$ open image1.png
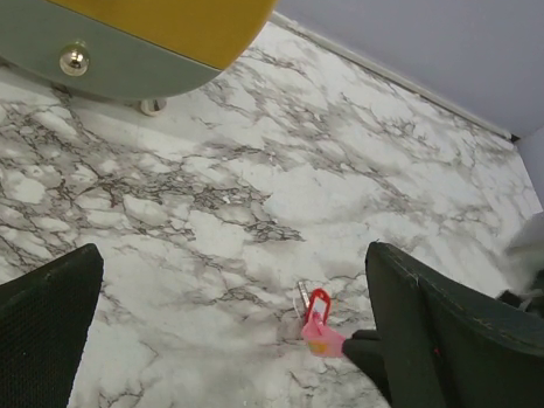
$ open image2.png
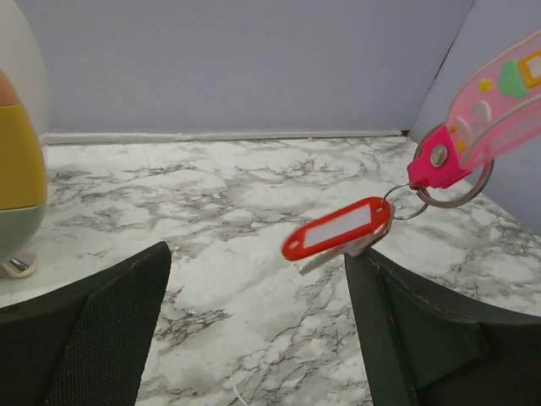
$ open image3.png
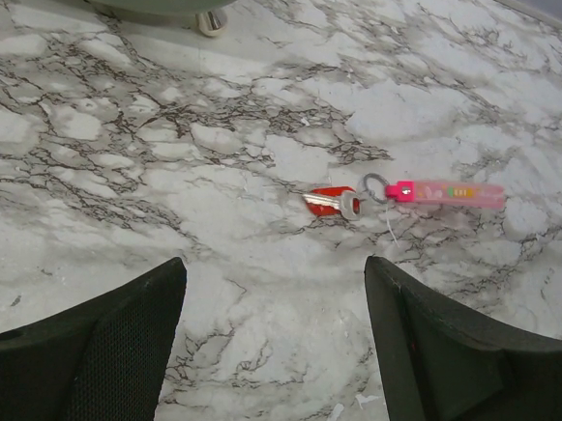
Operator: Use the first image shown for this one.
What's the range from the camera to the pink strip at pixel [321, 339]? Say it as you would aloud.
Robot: forty centimetres
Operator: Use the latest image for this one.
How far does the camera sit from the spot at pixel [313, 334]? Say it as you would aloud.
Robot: twenty-six centimetres
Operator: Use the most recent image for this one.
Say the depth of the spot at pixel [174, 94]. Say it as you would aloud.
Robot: twenty-nine centimetres
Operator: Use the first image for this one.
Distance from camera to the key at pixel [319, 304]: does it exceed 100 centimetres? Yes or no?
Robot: no
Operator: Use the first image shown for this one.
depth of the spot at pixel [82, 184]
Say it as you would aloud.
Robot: thirty-six centimetres
